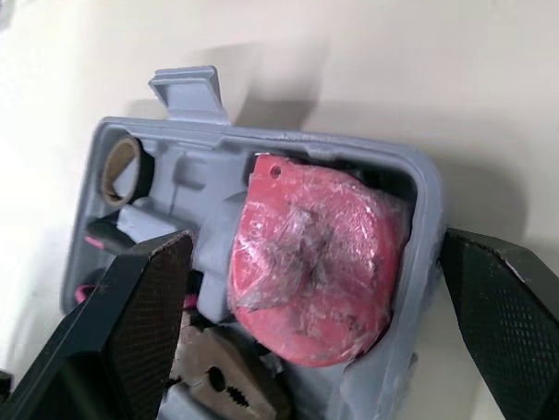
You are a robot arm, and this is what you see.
the point at (370,263) observed depth: 86 millimeters
the point at (291,7) observed depth: 151 millimeters
the point at (442,236) observed depth: 89 millimeters
the point at (191,149) observed depth: 161 millimeters
the point at (329,284) observed depth: 93 millimeters
